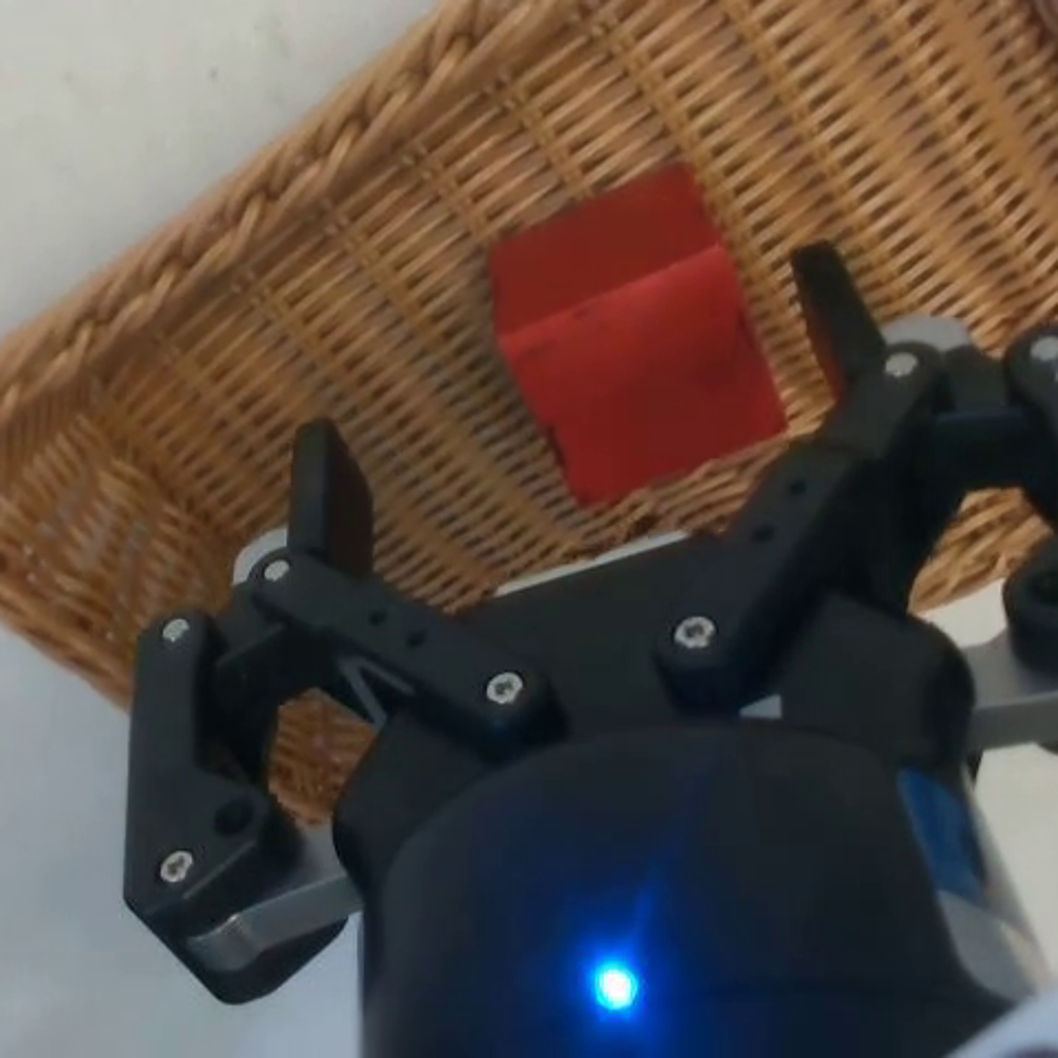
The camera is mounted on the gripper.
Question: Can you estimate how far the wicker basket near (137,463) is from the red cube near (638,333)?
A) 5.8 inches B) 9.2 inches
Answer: A) 5.8 inches

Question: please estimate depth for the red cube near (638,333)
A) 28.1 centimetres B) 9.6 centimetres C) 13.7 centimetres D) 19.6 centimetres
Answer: A) 28.1 centimetres

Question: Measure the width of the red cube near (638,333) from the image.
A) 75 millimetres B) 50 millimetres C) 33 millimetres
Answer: B) 50 millimetres

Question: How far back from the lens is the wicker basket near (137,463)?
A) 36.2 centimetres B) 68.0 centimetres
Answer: A) 36.2 centimetres

